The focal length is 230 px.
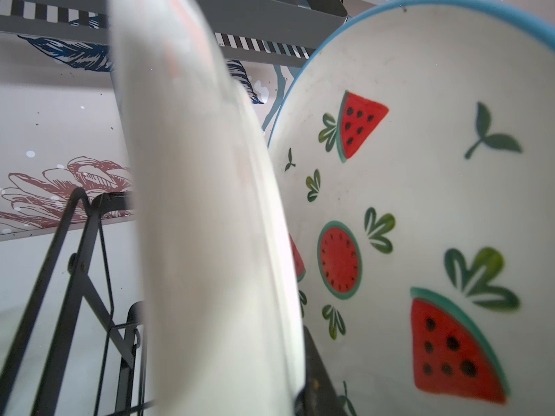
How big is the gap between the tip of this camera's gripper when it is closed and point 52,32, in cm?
27.1

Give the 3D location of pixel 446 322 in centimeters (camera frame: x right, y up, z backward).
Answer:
(6.0, -3.8, -8.3)

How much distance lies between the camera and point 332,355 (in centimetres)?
13.1

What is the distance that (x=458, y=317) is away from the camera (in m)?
0.080

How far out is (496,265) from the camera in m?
0.071

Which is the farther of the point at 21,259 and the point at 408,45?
the point at 21,259

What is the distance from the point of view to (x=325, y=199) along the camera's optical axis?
0.142 m

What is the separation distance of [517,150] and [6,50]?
1.592ft

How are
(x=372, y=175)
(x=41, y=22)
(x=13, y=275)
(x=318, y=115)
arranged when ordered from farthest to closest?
(x=13, y=275), (x=41, y=22), (x=318, y=115), (x=372, y=175)

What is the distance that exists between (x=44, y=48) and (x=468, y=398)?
1.609ft

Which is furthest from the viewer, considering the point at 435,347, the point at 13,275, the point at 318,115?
the point at 13,275

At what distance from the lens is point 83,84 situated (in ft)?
1.102

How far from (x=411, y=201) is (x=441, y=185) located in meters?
0.013

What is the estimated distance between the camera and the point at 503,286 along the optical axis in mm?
70

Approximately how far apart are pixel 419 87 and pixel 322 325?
0.402 feet

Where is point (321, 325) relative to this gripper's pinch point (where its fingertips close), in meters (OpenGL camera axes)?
(0.027, -0.016, -0.045)

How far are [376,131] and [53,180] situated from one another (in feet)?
1.699

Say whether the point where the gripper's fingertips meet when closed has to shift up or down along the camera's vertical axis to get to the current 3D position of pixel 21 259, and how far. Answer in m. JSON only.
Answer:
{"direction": "down", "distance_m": 0.027}

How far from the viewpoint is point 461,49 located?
0.073 metres

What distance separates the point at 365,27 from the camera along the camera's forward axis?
10.4 centimetres

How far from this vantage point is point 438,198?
8.7 cm

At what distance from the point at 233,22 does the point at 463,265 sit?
9.88 inches

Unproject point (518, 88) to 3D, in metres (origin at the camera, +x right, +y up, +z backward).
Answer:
(0.065, 0.030, -0.062)

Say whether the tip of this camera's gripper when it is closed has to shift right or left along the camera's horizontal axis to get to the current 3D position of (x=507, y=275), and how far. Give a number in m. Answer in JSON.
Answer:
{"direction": "right", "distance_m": 0.068}

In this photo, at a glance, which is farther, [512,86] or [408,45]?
[408,45]

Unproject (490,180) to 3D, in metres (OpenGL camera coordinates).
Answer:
(0.065, 0.008, -0.072)

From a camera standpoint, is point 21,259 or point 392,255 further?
point 21,259
